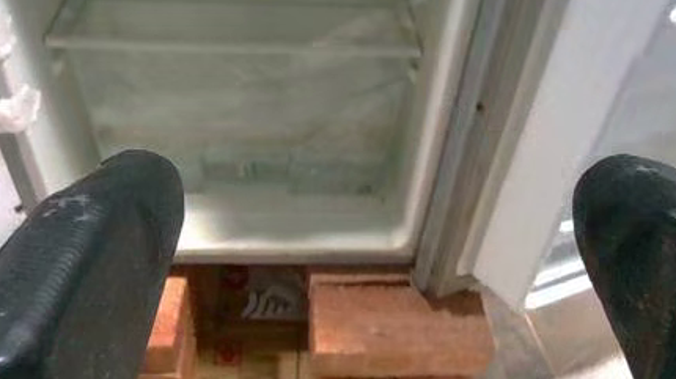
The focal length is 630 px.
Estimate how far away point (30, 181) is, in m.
0.626
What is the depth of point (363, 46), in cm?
66.2
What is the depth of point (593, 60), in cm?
49.3
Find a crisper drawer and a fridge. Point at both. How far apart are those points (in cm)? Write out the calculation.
Crisper drawer: at (305, 123), depth ~ 72.6 cm
Fridge: at (378, 54), depth ~ 66.3 cm
Offset in the image plane ~ 10.6 cm
Depth offset = 72.6 - 66.3 = 6.3 cm
Straight-line distance = sqrt(offset in the image plane**2 + depth offset**2) = sqrt(10.6**2 + 6.3**2) = 12.3 cm
